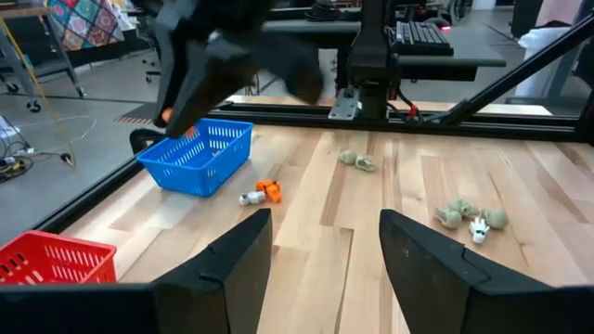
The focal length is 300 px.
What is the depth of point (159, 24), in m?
0.219
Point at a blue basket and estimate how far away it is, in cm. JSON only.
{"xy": [187, 171], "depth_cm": 39.5}
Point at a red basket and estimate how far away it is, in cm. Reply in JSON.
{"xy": [44, 258], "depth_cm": 30.1}
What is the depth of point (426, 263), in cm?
7.4
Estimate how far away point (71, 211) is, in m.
0.389
